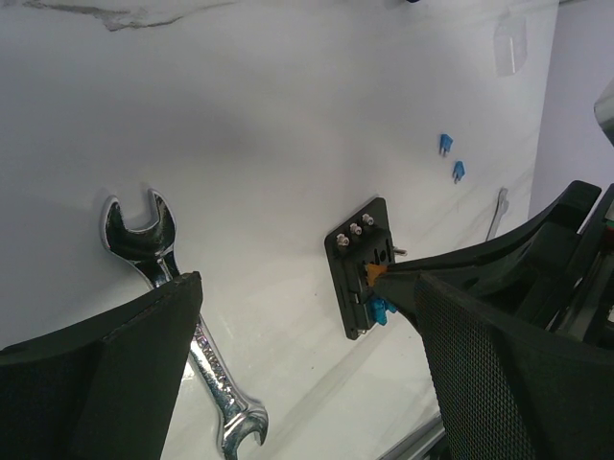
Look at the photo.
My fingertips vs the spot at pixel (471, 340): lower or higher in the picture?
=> Higher.
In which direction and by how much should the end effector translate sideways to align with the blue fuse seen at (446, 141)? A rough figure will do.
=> Right: 14 centimetres.
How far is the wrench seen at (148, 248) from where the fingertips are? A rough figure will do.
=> Around 6 centimetres.
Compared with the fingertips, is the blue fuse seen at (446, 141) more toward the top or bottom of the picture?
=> Top.
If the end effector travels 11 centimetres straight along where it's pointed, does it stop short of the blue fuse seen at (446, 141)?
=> Yes.
